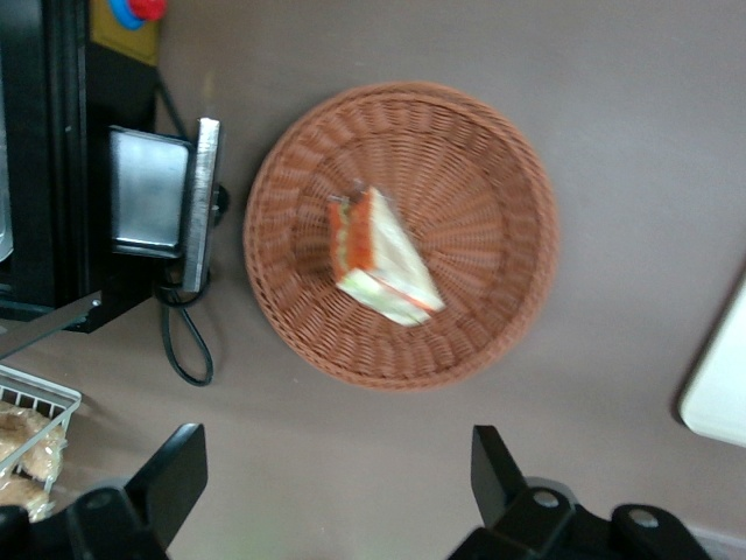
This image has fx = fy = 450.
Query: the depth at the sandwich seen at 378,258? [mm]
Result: 354 millimeters
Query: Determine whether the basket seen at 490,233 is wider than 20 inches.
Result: no
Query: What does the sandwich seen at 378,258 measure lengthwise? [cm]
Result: 15.3 centimeters
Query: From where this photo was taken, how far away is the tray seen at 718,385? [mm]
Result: 512 millimeters
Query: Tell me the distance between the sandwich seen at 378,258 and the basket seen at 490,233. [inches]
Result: 6.3 inches
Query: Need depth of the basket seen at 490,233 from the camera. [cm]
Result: 46.0 centimeters
